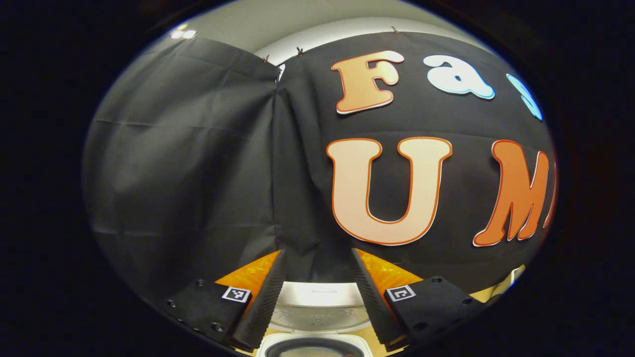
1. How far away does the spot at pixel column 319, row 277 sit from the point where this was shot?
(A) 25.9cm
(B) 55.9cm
B
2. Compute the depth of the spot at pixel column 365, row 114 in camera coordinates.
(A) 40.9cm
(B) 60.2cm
A
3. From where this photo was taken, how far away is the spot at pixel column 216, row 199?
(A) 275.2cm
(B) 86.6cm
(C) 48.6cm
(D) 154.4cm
C
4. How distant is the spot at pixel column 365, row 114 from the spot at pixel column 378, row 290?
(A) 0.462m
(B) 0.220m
A
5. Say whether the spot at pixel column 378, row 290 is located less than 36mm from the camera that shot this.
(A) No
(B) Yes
A
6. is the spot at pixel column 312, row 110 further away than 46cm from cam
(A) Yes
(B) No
A
